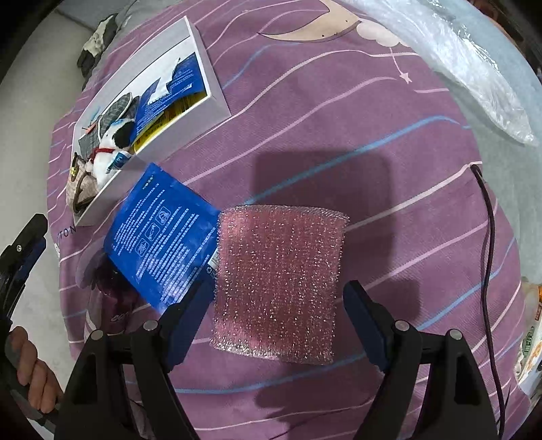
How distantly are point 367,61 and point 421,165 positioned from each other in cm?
9.3

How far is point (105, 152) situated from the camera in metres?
0.156

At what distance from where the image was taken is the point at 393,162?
111 millimetres

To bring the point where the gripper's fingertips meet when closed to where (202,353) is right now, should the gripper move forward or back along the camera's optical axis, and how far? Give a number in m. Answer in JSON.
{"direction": "forward", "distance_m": 0.021}

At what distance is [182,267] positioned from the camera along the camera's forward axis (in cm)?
14.8

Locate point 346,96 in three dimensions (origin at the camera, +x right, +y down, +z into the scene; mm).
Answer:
(48, -90, 115)

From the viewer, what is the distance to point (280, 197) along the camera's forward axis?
13.9 cm

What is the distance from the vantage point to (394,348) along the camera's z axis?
60mm

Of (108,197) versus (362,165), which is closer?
(362,165)

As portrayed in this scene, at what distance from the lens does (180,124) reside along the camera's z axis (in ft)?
0.470

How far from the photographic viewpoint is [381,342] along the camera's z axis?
0.209ft

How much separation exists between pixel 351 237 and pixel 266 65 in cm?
15.9

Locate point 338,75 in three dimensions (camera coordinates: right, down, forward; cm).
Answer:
(4.6, -11.0, 11.6)

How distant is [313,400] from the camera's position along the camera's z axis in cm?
12.0

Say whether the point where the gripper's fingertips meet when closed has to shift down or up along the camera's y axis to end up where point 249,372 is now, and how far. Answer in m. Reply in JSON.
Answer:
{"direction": "down", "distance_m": 0.081}

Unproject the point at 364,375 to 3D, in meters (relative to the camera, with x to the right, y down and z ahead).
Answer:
(0.064, 0.108, 0.112)

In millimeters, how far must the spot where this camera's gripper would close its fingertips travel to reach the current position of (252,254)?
27

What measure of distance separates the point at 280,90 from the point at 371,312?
163 millimetres

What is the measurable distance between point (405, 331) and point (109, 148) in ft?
0.883

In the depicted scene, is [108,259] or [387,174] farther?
[108,259]

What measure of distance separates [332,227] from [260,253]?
4.4 cm

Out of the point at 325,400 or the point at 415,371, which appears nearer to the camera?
the point at 415,371

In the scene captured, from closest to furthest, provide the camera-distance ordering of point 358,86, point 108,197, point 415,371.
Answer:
point 415,371 < point 358,86 < point 108,197

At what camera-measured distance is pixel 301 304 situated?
4.48 inches

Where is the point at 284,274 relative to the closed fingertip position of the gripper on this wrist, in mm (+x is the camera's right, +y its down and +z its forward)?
(4, -10, -13)

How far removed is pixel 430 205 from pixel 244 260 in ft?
0.397

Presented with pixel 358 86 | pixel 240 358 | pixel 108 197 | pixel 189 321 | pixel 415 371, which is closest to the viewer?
pixel 415 371
